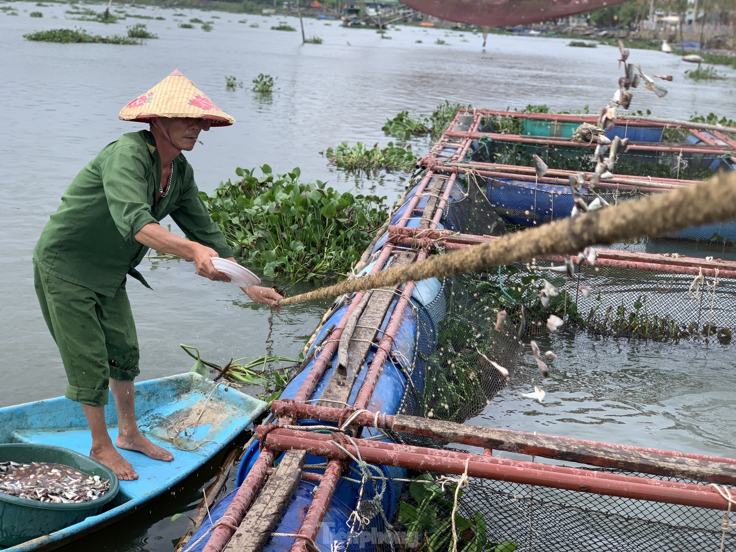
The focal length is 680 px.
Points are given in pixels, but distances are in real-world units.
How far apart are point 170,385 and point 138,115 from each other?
64.1 inches

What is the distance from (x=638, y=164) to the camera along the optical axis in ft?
25.6

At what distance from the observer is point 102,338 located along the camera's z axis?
283 cm

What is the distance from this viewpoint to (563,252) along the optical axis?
1.23 metres

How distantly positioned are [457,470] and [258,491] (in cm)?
61

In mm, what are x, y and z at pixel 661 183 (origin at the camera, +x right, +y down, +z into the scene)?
(2197, -690, 5055)

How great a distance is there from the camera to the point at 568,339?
4773 mm

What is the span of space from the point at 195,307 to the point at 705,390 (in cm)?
364

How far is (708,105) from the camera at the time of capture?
19688mm

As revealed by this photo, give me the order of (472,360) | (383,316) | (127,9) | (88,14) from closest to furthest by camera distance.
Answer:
(383,316)
(472,360)
(88,14)
(127,9)

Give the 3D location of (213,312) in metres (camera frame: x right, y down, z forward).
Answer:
(-1.20, 0.29, 5.23)

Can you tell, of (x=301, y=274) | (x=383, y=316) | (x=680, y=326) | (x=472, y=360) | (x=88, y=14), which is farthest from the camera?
(x=88, y=14)

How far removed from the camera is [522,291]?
4668 millimetres

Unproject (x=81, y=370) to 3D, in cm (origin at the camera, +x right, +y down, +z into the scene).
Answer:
(-117, 39, 276)

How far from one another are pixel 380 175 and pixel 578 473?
8.31 metres

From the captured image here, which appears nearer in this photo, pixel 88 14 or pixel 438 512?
pixel 438 512

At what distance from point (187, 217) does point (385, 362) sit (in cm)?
114

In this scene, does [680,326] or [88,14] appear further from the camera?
[88,14]

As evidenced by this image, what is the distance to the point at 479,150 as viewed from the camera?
24.8 feet

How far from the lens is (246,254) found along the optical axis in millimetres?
6238

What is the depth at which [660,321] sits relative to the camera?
461 centimetres

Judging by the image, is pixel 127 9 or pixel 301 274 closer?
pixel 301 274

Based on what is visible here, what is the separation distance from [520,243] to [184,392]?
2.86 m
